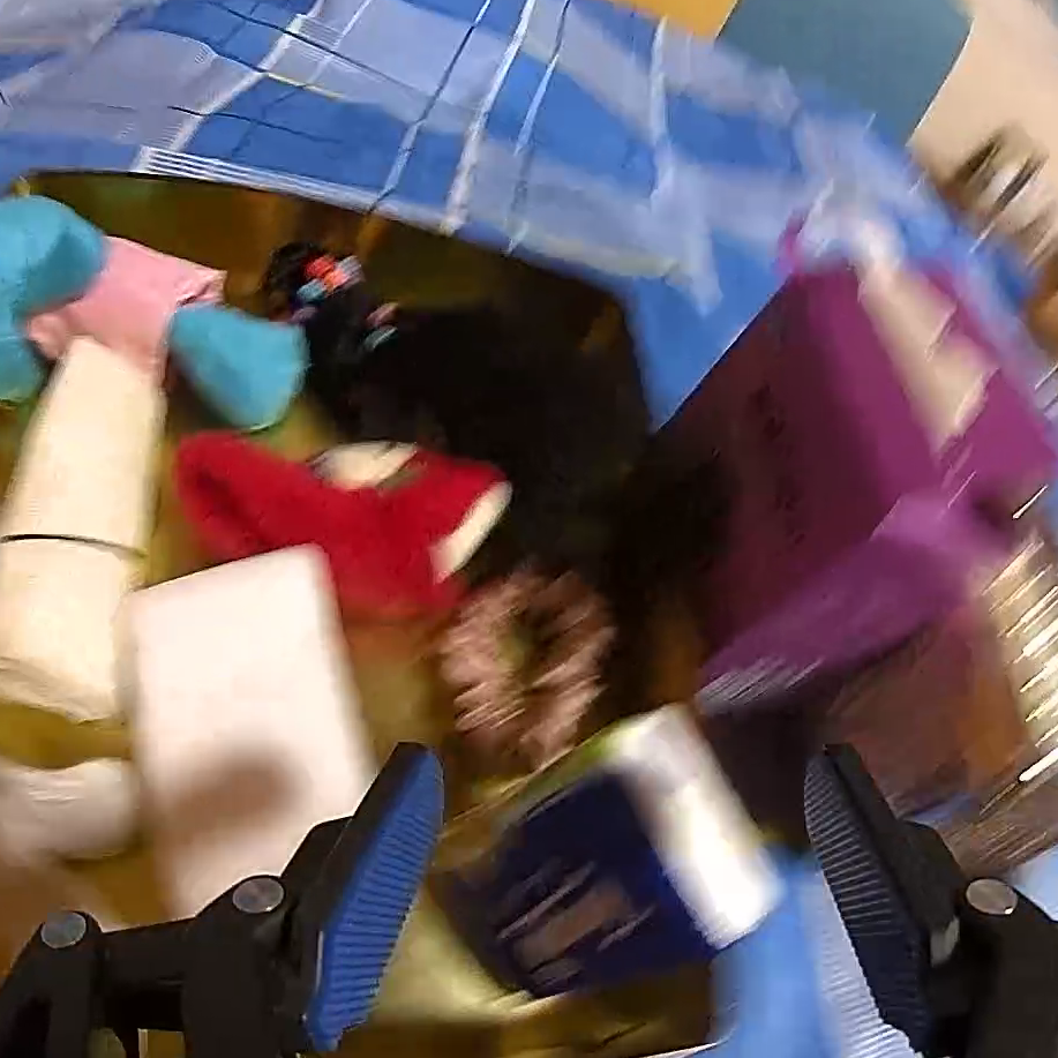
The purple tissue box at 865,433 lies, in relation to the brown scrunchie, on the right side of it in the image.
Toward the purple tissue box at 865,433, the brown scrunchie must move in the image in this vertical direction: up.
